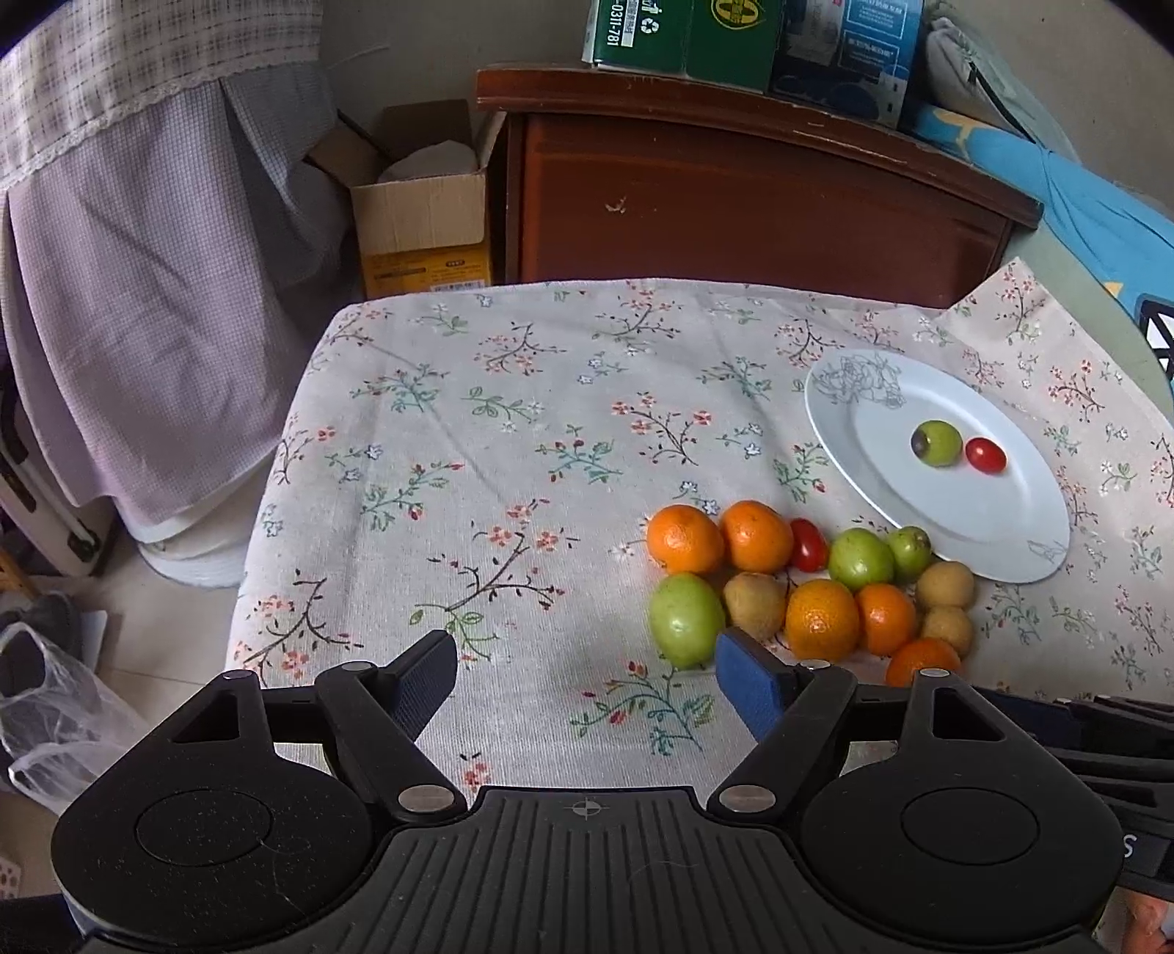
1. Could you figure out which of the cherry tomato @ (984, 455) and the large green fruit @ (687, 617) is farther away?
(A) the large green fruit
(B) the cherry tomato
B
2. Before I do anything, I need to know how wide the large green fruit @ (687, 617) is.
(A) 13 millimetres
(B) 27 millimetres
B
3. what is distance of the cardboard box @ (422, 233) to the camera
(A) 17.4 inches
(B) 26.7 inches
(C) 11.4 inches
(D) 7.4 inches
A
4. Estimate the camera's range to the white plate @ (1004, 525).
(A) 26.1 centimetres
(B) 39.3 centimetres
A
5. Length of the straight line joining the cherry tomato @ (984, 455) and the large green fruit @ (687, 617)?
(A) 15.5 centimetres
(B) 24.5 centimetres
B
